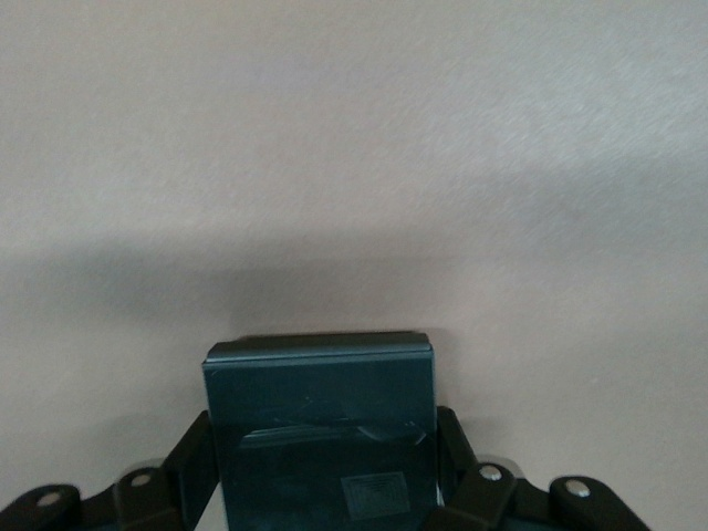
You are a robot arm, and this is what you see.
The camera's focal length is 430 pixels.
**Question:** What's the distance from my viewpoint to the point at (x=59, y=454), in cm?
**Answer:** ~15.7 centimetres

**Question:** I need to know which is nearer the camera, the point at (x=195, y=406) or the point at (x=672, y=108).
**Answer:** the point at (x=672, y=108)

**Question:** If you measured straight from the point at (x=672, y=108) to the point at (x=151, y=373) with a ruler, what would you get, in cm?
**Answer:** ~18.9 centimetres

